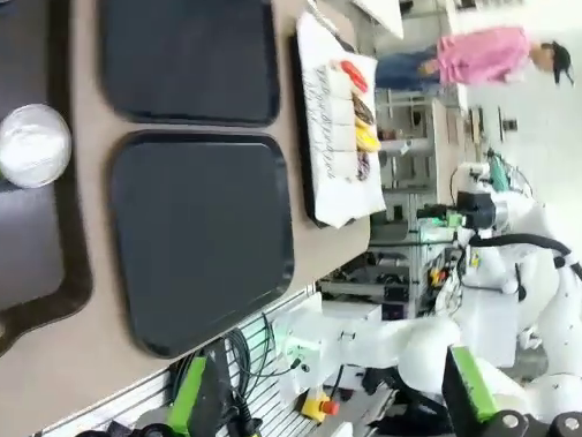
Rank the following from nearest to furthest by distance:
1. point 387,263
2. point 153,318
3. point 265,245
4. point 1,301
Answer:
point 1,301 < point 153,318 < point 265,245 < point 387,263

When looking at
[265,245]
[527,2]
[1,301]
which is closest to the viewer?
[1,301]

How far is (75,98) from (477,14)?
4.363 metres

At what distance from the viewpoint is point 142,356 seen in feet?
1.440

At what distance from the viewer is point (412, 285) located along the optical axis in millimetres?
2449

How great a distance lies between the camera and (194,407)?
11.7 centimetres

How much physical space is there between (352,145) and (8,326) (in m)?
0.686

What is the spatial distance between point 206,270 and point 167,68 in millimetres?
261

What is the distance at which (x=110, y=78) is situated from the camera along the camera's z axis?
40.4 centimetres

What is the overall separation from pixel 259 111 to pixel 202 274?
27.2cm

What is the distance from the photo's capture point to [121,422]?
0.557 metres

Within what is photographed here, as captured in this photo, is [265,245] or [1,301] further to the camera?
[265,245]

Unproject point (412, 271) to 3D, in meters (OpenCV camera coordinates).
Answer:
(0.726, 0.319, 2.430)

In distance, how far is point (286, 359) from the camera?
963mm

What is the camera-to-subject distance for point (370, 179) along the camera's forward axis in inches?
37.46

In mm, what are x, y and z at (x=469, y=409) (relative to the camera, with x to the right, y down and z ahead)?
(50, 54, 102)

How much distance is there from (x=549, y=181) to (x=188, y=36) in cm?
400.4

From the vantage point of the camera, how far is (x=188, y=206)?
0.512 m

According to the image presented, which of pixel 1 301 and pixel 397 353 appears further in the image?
pixel 397 353

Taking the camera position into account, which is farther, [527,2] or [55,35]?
[527,2]

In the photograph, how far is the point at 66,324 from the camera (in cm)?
35.7

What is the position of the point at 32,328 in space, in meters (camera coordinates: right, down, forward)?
(-0.225, 0.093, 0.306)

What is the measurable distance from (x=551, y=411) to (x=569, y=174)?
3.629m
